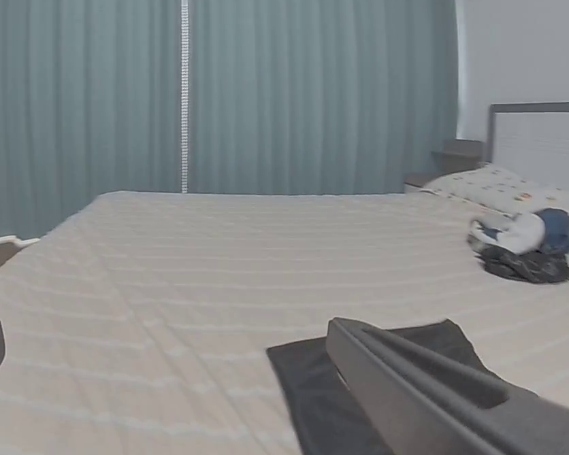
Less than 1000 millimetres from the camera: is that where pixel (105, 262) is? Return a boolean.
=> true
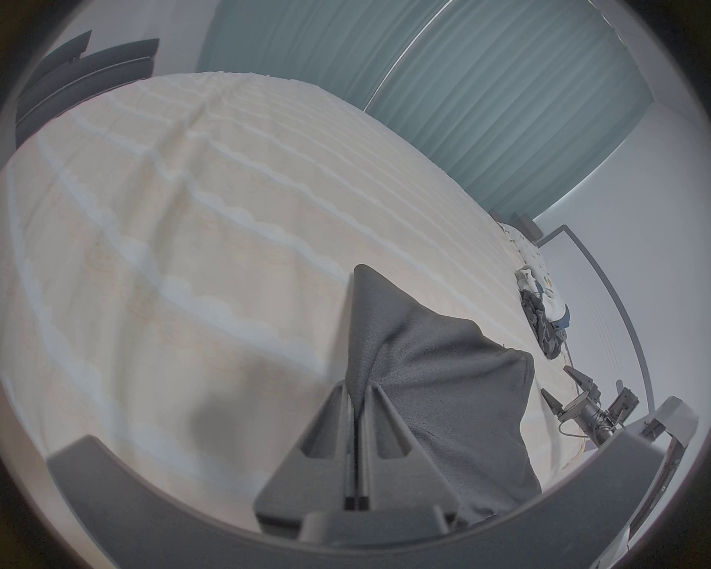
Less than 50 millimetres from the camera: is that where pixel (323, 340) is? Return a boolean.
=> false
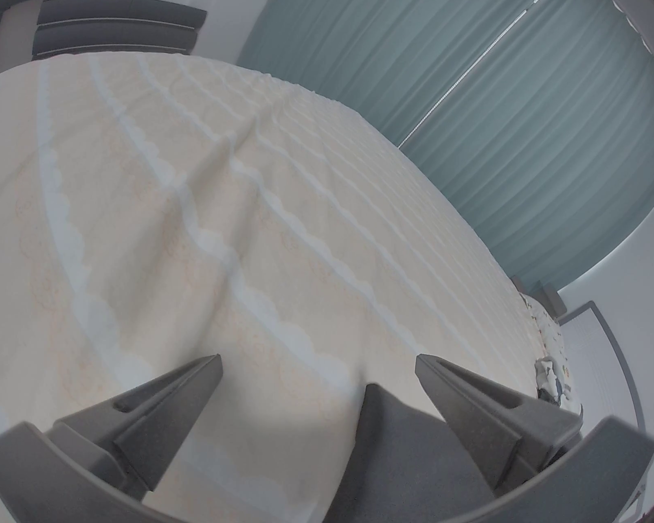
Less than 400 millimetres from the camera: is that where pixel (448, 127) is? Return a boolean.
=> false
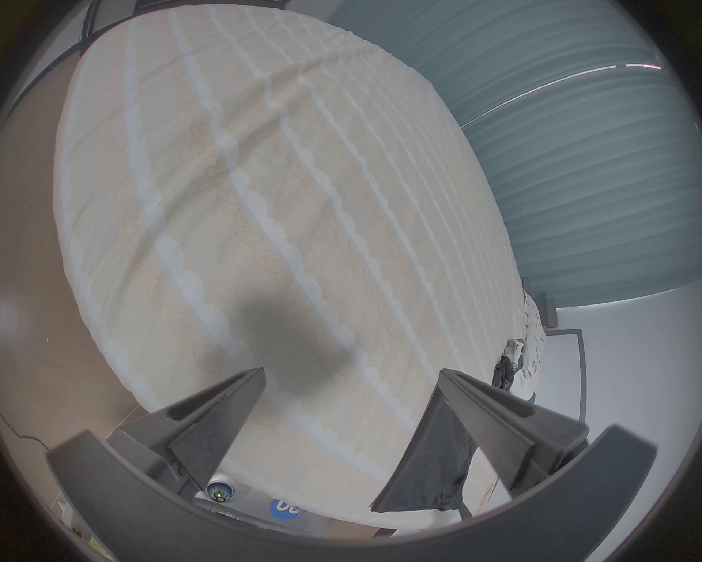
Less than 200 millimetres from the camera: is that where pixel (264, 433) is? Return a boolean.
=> true
